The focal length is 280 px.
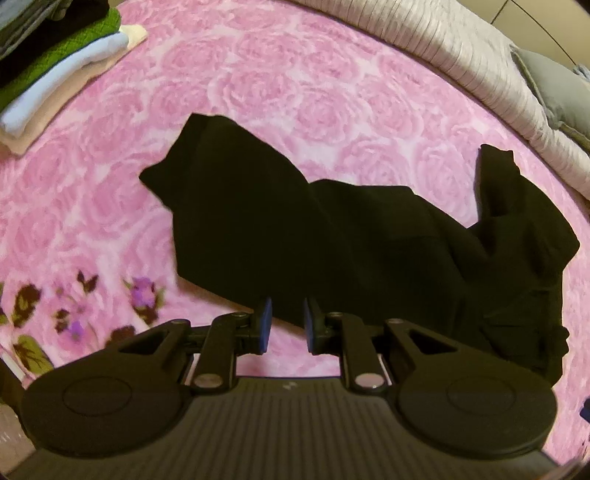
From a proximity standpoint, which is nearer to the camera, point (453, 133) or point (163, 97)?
point (163, 97)

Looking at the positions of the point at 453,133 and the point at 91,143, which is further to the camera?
the point at 453,133

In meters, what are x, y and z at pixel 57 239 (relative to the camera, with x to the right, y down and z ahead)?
(-0.284, -0.002, 0.239)

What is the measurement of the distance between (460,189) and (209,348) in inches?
16.94

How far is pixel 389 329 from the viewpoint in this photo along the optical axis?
91 mm

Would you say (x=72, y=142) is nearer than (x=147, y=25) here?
Yes

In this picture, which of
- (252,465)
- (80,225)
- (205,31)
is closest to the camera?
(252,465)

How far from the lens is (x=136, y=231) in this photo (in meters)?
0.27

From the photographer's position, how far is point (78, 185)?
26.6cm

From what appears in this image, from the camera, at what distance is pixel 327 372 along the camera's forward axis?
253 millimetres

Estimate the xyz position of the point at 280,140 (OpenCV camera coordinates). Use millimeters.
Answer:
(-19, -128, 339)

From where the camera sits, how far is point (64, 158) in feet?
0.89

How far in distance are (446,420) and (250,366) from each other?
0.23 meters

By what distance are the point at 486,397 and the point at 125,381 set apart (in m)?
0.09

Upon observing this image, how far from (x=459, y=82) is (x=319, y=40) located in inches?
12.67

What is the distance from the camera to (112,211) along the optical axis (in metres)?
0.27

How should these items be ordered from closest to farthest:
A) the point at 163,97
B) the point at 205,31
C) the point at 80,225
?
the point at 80,225, the point at 163,97, the point at 205,31

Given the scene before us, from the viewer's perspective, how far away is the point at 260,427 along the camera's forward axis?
0.155 ft

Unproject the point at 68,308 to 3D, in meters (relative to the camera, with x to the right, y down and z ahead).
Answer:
(-0.247, 0.073, 0.219)

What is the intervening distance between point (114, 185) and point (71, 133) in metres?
0.15

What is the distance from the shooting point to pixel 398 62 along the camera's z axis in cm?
45.6

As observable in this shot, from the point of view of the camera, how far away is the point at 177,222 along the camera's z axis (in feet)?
0.85

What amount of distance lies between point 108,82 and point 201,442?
0.51 meters
